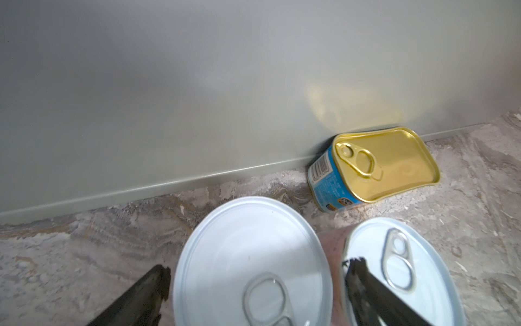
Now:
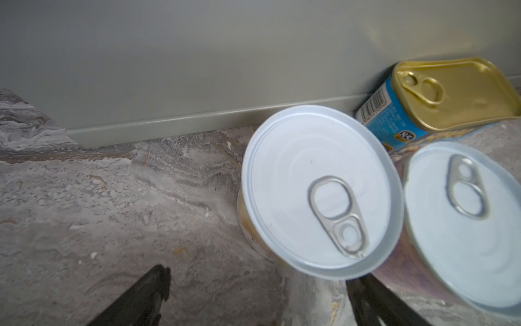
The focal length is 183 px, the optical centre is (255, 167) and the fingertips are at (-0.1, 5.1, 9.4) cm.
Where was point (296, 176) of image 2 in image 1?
[233, 278]
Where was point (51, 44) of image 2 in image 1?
out of view
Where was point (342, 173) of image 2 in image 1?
[277, 268]
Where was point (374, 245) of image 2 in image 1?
out of view
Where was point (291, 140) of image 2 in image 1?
[228, 236]
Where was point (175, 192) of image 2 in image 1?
[119, 268]
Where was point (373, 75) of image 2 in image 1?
[318, 142]
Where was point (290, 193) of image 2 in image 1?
[224, 300]
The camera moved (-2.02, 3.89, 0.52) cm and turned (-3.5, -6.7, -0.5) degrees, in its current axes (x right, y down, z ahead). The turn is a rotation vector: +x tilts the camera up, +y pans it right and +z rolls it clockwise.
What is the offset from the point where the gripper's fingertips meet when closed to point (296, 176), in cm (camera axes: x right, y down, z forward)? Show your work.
Same point in image 1: (233, 278)
Lens distortion: small, but non-square pixels can throw off triangulation
Depth ≈ 8.4 cm
Right of the camera = (x - centre x) · depth / focal length = (296 - 255) · 8.4 / 183 = 1.9 cm
Down from the camera = (y - centre y) · depth / focal length = (176 - 167) · 8.4 / 183 = 0.4 cm
Offset = (right, down, depth) - fingertips = (1.9, 0.4, 8.4) - (-0.1, 5.1, 9.4) = (2.0, -4.7, -1.0) cm
Between the fingers? no
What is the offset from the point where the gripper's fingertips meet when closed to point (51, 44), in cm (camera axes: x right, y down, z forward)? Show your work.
Same point in image 1: out of view, so can't triangulate
Depth ≈ 7.4 cm
Right of the camera ≈ -8.3 cm
Down from the camera ≈ -4.7 cm
Offset = (right, down, depth) - fingertips = (-8.3, -4.7, 7.4) - (-0.1, 5.1, 9.4) = (-8.2, -9.8, -2.0) cm
Between the fingers? no
